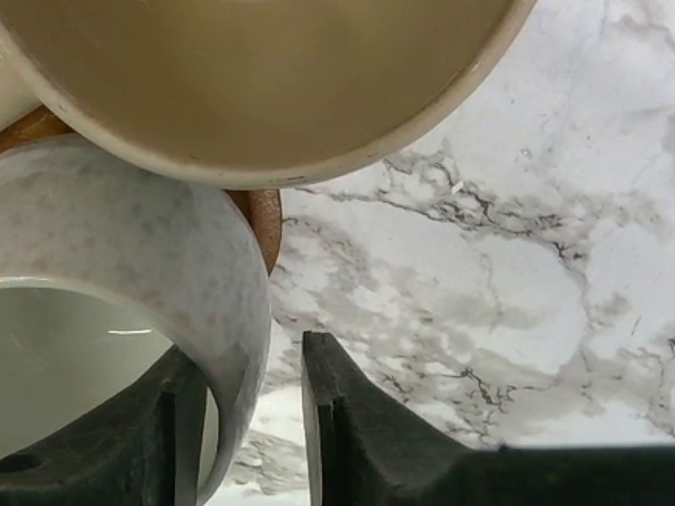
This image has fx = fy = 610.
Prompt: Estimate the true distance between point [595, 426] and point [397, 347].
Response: 11 cm

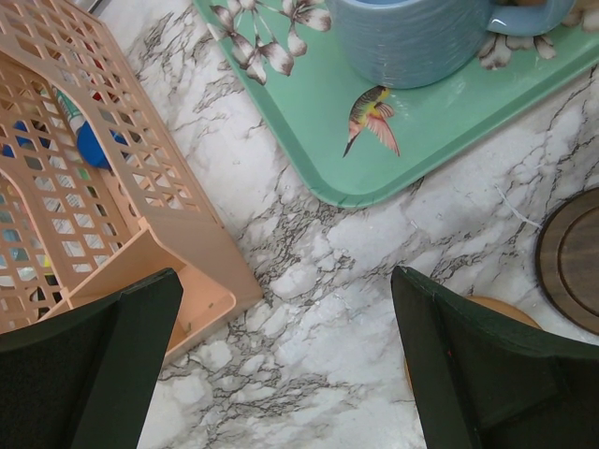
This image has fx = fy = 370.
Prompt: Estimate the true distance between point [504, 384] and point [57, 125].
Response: 41 cm

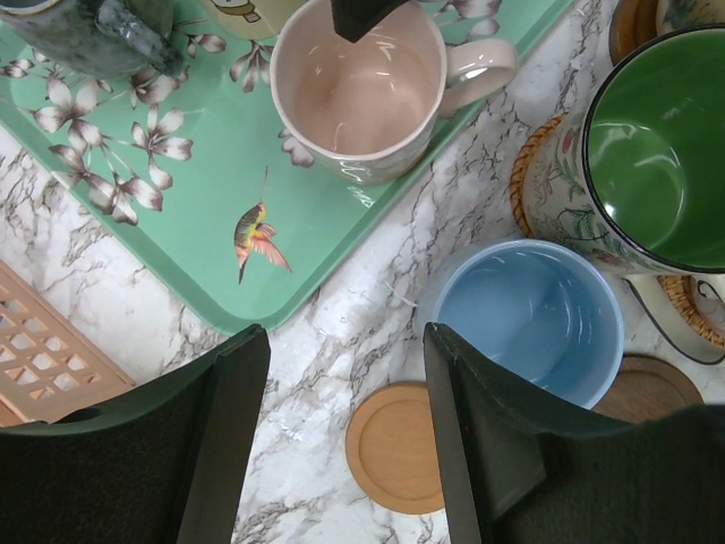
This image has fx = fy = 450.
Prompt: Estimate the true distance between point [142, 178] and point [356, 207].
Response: 16 cm

